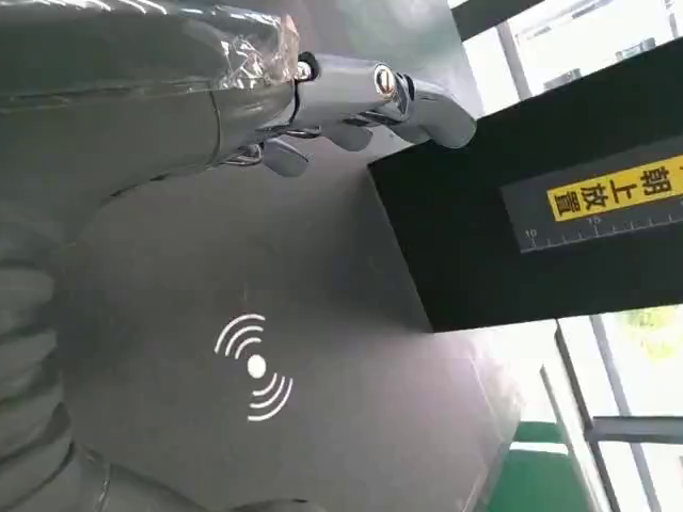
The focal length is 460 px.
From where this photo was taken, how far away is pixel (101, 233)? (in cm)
Roughly 18.7 centimeters.
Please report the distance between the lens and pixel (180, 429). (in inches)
Roughly 7.6 inches.
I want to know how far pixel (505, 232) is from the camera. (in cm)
Roughly 30.0 centimeters.
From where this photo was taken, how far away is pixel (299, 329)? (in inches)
Roughly 10.1 inches.
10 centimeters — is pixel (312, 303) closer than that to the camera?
No.
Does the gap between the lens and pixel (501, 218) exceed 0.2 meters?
Yes.
